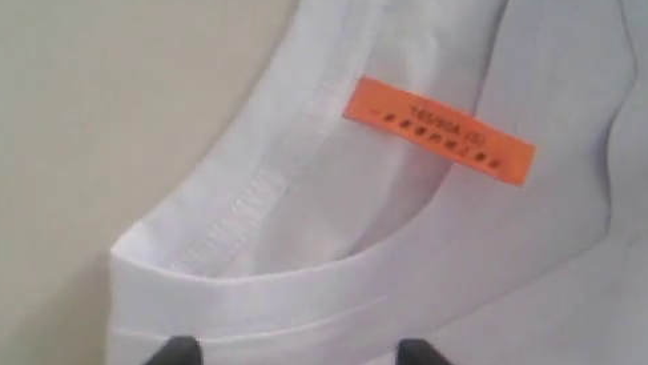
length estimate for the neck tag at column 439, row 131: 6 centimeters
